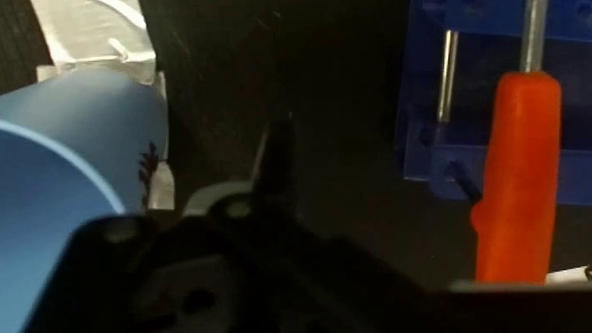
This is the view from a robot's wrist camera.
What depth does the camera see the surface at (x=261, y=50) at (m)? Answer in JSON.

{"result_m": 0.305}

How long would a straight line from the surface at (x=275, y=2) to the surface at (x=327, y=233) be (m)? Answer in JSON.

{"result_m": 0.129}

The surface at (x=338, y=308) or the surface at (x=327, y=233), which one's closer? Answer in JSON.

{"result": "surface at (x=338, y=308)"}

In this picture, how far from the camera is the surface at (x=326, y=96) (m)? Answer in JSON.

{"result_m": 0.312}

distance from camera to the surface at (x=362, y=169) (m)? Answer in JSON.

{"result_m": 0.326}

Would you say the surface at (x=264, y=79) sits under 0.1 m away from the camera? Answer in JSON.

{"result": false}

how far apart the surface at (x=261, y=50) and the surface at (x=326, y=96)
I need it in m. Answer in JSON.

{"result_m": 0.040}

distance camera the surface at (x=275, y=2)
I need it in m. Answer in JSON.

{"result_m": 0.295}

